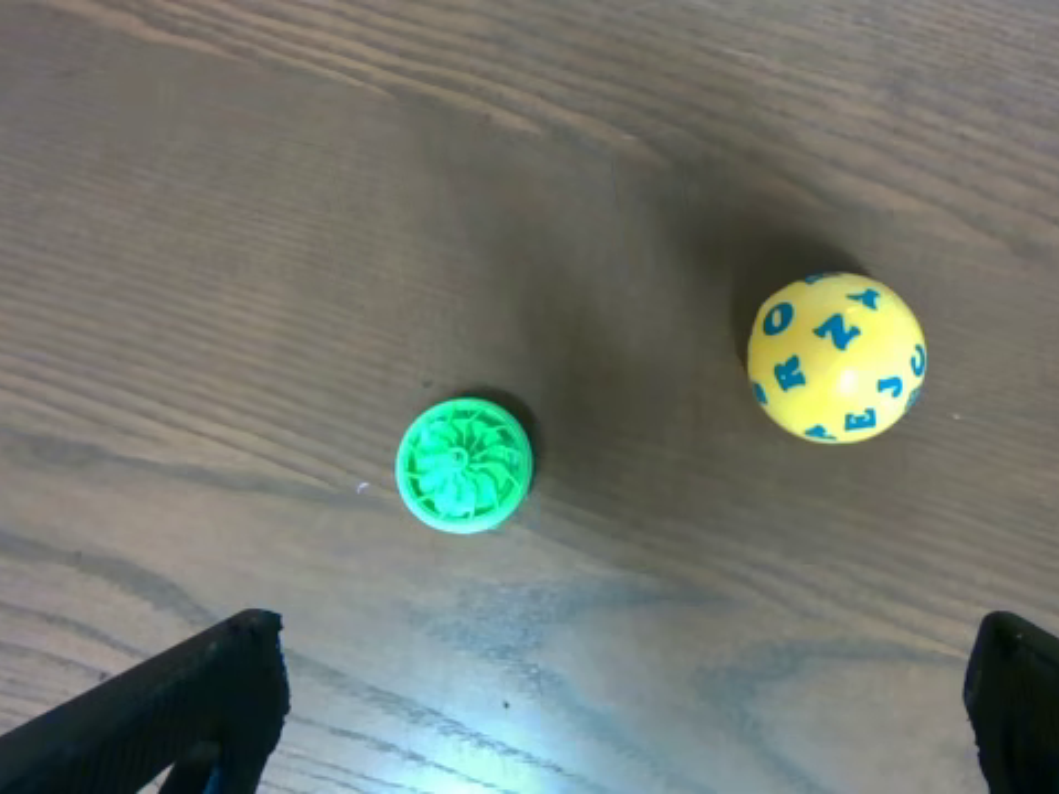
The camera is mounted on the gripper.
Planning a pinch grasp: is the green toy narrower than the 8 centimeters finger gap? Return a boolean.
True

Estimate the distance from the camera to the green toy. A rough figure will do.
27 centimeters

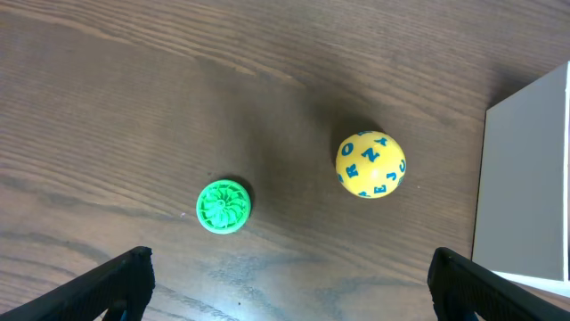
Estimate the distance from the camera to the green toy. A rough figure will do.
28 centimeters

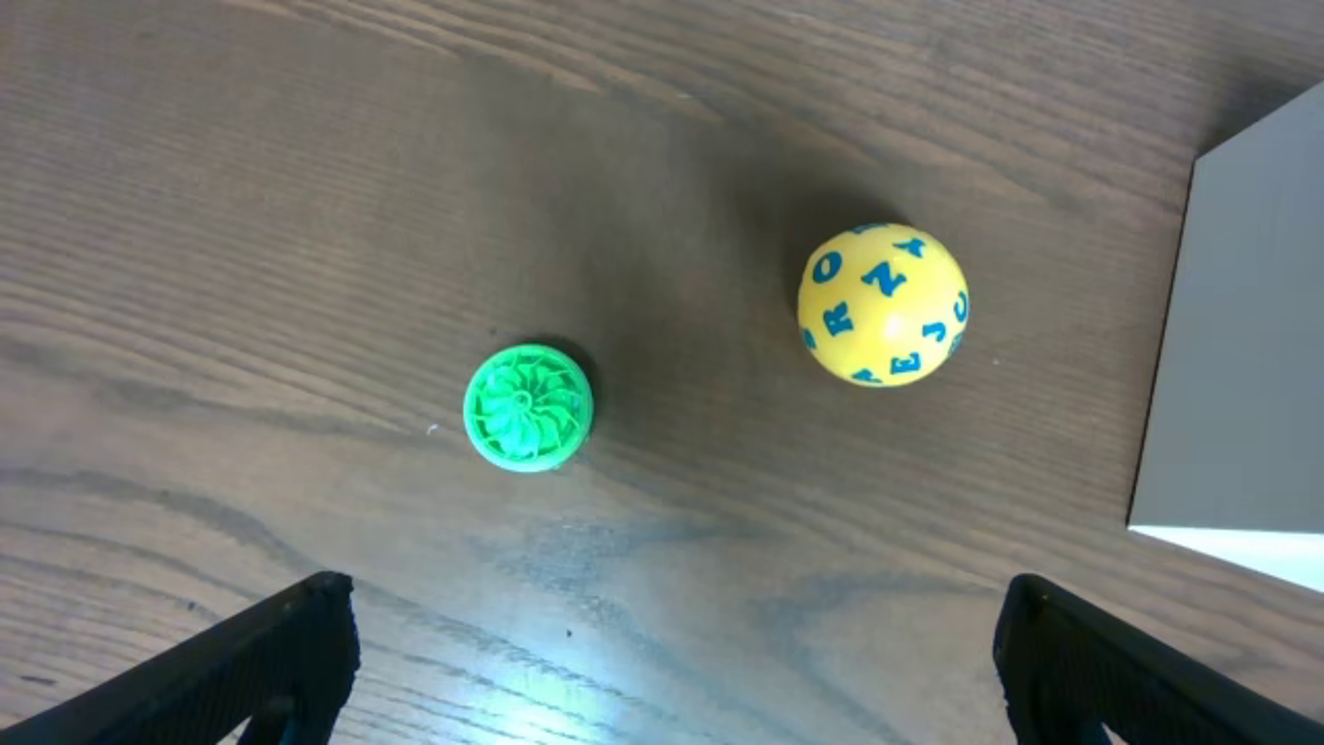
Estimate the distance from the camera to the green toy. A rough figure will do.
27 centimeters

